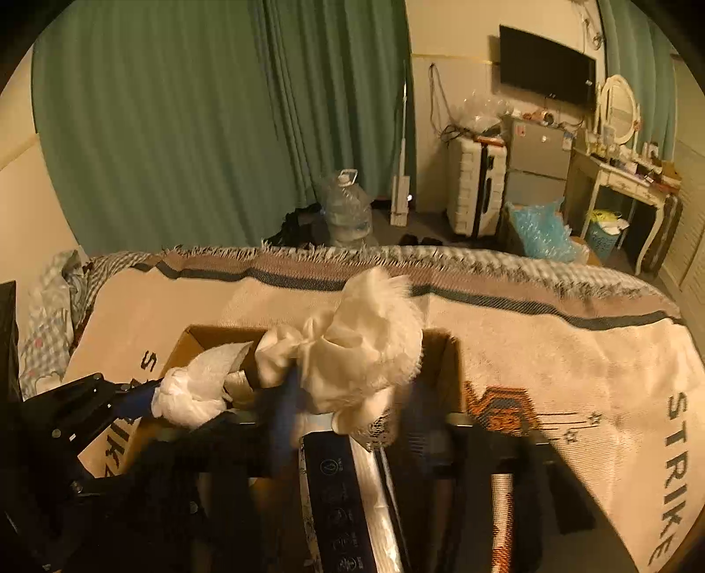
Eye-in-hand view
Find out if the point at <367, 462> is farther than 30 cm from the camera
[1] Yes
[2] No
2
is the point at <146, 386> nearer to camera compared to the point at <476, 220>
[1] No
[2] Yes
2
Please determine how far apart the point at <476, 220> and the point at <538, 362> are.
[1] 68.1 cm
[2] 97.0 cm
[3] 47.8 cm
[4] 138.1 cm
4
From where this photo was taken, how far away is the point at <415, 178>?
[1] 344.8 cm
[2] 86.8 cm
[3] 687.2 cm
[4] 173.0 cm
4
Pick the farther one: the point at <538, 362> or the point at <222, 128>.
[1] the point at <222, 128>
[2] the point at <538, 362>
1
How far does the point at <415, 178> sit from the point at <146, 386>?
[1] 191.4 cm
[2] 123.1 cm
[3] 297.6 cm
1
What is the distance between the point at <367, 462> and the point at <449, 117>, measured point to point?
[1] 279.4 cm
[2] 185.0 cm
2
